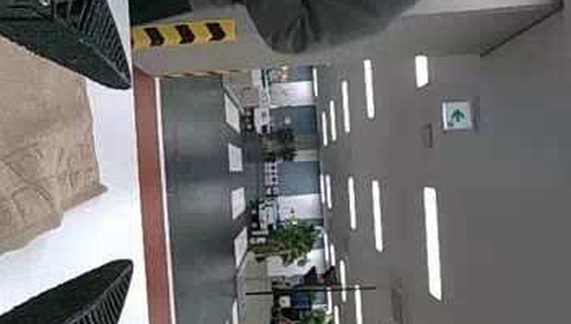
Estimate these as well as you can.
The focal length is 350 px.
[request] Which object has the greater depth, the towel at pixel (34, 150) or the surface at (396, 85)?
[reply] the surface at (396, 85)
[request] Tell me the distance from the camera to the surface at (386, 90).
[reply] 5.68 m
[request] How far off is the surface at (482, 184) from the towel at pixel (34, 150)?
[reply] 3.38 m
[request] Give me the depth of the surface at (430, 12).
[reply] 2.13 m
[request] From the camera, how far is the surface at (449, 82)?
[reply] 3.57 m
[request] What is the depth value of the surface at (482, 184)?
[reply] 3.09 m
